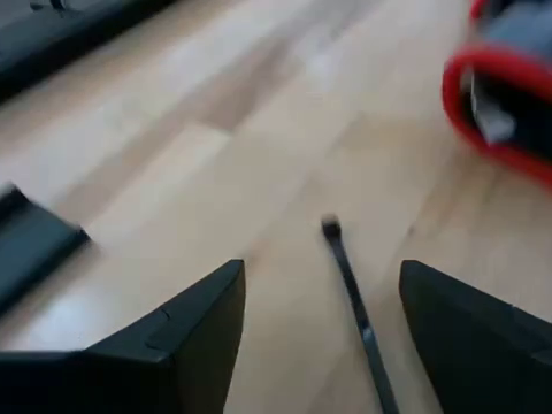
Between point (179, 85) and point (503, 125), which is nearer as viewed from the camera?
point (503, 125)

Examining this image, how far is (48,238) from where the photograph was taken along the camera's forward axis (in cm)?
15.5

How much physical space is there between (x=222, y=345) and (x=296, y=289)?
0.168ft

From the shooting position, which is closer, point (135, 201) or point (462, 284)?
point (462, 284)

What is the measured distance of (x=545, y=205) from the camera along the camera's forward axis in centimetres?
13.5

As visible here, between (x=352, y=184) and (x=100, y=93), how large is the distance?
17.7cm

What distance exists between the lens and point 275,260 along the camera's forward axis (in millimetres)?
138

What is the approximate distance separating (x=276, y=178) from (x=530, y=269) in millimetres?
102

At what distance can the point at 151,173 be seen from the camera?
0.18 meters

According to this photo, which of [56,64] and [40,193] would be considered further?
[56,64]

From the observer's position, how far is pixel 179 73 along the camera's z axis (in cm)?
24.2

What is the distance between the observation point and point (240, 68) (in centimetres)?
23.5

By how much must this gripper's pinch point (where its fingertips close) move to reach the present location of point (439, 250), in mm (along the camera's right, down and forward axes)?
(44, -5, 21)

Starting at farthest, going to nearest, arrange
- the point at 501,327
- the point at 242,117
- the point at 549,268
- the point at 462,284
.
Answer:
the point at 242,117
the point at 549,268
the point at 462,284
the point at 501,327

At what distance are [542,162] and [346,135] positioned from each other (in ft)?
0.27

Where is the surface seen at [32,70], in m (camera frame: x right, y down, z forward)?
(-0.166, -0.093, 0.259)

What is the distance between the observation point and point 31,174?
194 mm

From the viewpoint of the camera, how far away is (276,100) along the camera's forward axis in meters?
0.21

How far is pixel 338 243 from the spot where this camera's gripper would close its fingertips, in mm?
30

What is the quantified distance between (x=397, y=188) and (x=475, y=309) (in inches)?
3.37

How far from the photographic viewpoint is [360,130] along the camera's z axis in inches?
7.04

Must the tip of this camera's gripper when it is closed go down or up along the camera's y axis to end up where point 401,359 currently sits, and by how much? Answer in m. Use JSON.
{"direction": "down", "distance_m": 0.025}

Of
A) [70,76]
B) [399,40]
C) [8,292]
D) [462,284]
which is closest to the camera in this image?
[462,284]

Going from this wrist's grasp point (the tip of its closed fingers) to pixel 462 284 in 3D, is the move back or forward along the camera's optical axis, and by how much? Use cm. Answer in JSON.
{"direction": "back", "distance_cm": 2.4}

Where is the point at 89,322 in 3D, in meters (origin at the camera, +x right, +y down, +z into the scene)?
(-0.066, 0.041, 0.132)

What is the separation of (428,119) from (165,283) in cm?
14.0

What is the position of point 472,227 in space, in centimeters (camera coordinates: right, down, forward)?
(7.2, 0.7, 13.4)
